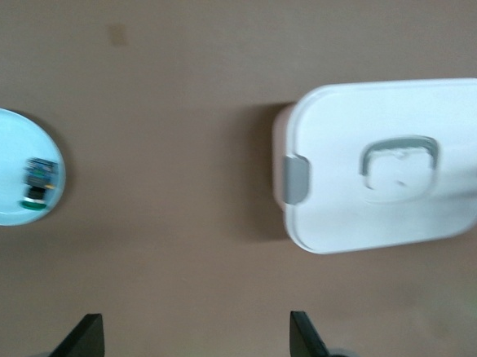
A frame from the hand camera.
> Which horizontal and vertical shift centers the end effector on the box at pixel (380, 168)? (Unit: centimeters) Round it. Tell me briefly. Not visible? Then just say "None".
Move 24 centimetres right and 8 centimetres up to align with the box at pixel (380, 168).
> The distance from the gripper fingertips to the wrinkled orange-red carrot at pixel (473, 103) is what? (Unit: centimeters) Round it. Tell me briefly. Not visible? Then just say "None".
None
